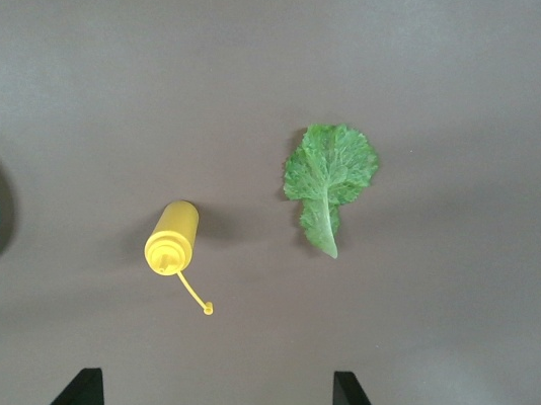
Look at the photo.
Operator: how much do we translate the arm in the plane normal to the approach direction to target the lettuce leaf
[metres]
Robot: right: 0.123 metres; up: 0.113 metres
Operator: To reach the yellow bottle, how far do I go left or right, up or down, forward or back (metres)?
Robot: left: 0.063 metres; up: 0.026 metres; forward: 0.225 metres
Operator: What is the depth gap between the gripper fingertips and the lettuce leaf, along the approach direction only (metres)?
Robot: 0.347 metres
